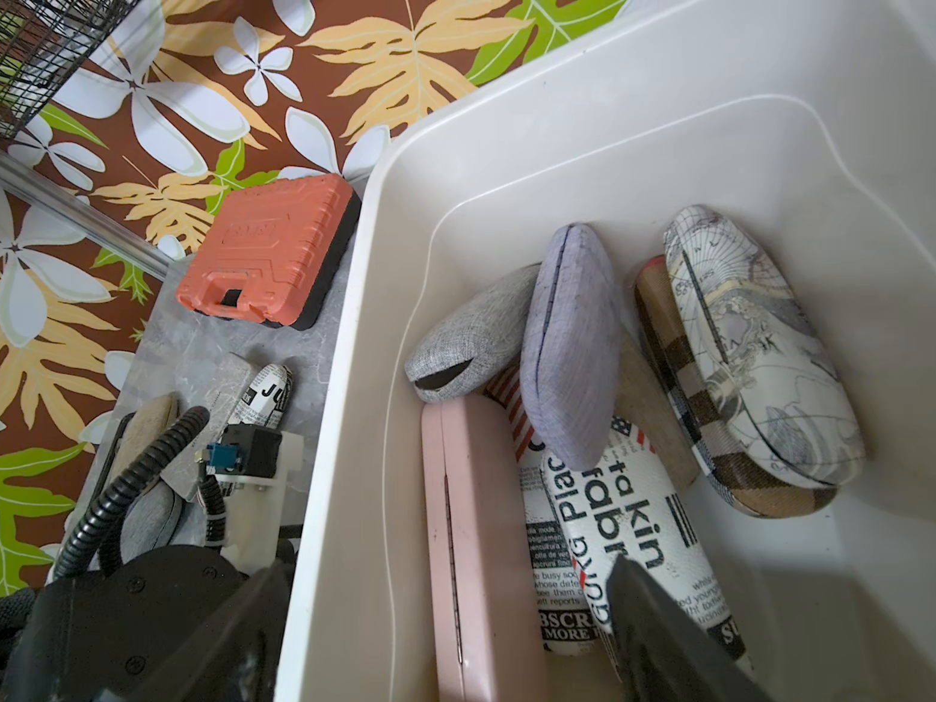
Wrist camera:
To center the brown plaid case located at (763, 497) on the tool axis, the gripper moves 16 centimetres right and 5 centimetres down.
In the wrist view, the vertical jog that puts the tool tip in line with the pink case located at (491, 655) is 10 centimetres down.
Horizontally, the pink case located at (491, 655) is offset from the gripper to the right.
